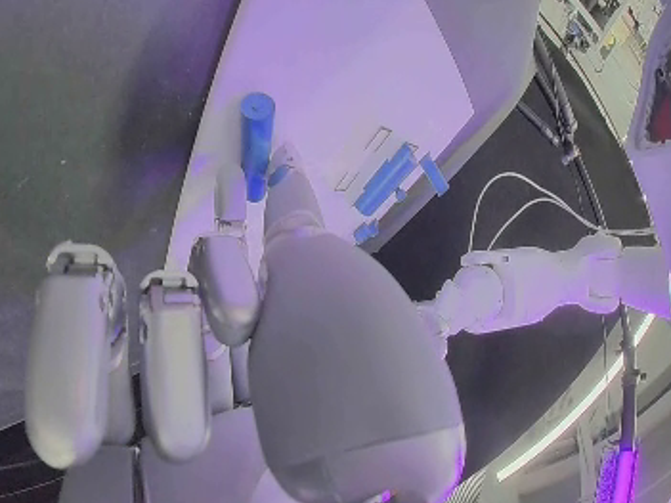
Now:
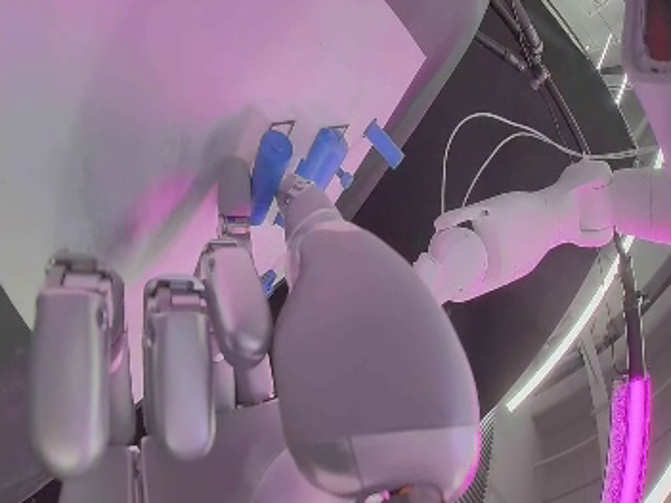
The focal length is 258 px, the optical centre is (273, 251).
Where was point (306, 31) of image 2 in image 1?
[412, 71]
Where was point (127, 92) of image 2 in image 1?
[329, 68]
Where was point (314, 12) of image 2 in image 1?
[419, 61]
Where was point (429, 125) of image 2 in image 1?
[466, 174]
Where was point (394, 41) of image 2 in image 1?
[456, 92]
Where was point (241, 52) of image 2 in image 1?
[381, 72]
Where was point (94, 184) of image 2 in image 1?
[287, 114]
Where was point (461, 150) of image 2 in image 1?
[492, 202]
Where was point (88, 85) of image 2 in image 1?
[319, 52]
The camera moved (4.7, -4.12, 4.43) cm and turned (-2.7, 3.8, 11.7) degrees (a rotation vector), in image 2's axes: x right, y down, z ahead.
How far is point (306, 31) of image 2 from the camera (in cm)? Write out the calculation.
In image 1: (412, 71)
Lens distortion: too large to triangulate
Depth: about 9.9 cm
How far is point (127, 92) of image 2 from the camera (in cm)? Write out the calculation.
In image 1: (329, 68)
Lens distortion: too large to triangulate
Depth: about 6.3 cm
